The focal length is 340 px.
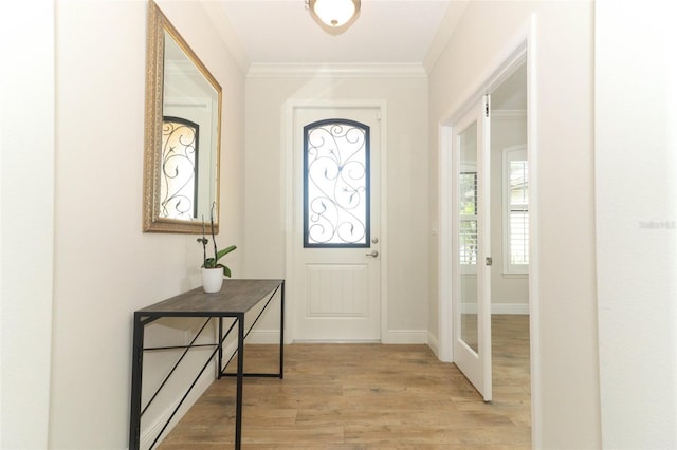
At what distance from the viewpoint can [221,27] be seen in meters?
2.55

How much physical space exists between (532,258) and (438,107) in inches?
74.2

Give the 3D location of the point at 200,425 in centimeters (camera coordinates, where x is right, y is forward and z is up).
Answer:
(-78, 189, -113)

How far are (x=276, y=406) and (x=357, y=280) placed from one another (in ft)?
4.82

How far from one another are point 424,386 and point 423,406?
278 mm

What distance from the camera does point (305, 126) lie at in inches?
131

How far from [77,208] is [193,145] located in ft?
3.17

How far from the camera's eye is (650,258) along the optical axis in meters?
0.97

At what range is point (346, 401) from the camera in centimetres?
214

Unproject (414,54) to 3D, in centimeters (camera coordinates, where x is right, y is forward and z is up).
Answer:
(69, 307, 157)

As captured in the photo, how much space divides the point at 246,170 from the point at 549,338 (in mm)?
2776

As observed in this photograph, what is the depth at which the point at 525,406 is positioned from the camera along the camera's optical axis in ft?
6.90

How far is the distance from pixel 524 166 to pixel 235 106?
12.5 feet

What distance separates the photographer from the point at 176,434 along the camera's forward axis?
5.91 ft

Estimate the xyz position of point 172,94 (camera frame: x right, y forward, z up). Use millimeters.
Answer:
(-897, 1816, 708)

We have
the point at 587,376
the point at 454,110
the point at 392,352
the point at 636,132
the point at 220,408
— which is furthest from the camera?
the point at 392,352

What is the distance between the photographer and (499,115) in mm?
4512

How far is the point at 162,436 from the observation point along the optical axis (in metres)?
1.76

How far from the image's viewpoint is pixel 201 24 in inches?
88.3

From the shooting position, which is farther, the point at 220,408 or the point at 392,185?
the point at 392,185

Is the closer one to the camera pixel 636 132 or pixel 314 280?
pixel 636 132

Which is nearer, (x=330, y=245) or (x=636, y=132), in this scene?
(x=636, y=132)

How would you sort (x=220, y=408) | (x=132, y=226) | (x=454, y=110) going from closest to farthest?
(x=132, y=226)
(x=220, y=408)
(x=454, y=110)
